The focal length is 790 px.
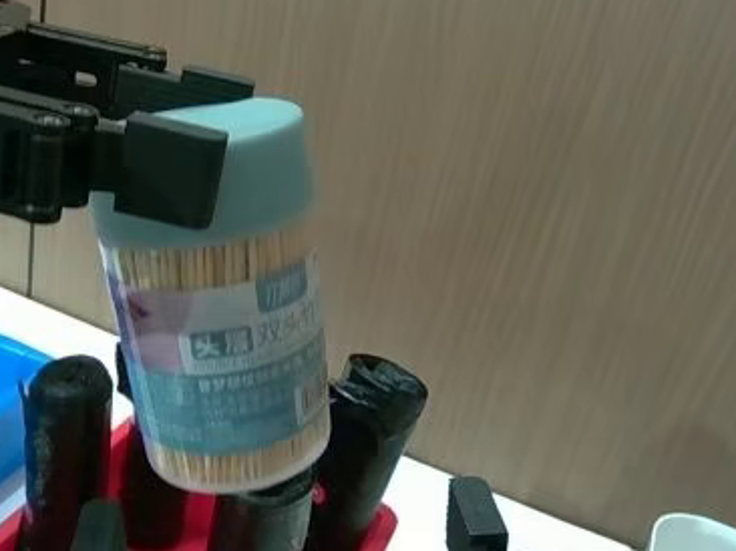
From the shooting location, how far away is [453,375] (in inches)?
24.20

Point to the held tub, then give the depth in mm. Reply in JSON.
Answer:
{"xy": [222, 364], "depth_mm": 163}

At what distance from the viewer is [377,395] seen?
410mm

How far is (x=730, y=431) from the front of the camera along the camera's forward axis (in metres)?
0.561

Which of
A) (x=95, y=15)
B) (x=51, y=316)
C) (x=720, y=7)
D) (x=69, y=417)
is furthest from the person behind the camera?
(x=51, y=316)

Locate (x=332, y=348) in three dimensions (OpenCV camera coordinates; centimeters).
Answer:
(-3.0, 5.9, 64.3)

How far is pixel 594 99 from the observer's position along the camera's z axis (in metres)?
0.519

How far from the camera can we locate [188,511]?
50.2cm

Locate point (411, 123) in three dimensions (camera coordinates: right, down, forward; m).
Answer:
(0.029, -0.106, 0.562)

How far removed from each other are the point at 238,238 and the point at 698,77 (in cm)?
42.4

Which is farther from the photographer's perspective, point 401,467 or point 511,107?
point 401,467

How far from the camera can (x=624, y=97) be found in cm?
51.3

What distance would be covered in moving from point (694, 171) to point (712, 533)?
0.214m

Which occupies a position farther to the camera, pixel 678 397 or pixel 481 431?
pixel 481 431

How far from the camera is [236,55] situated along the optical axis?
0.588m

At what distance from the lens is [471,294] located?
1.930 feet

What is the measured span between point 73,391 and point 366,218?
30.0 cm

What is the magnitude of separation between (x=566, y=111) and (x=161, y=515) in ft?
1.181
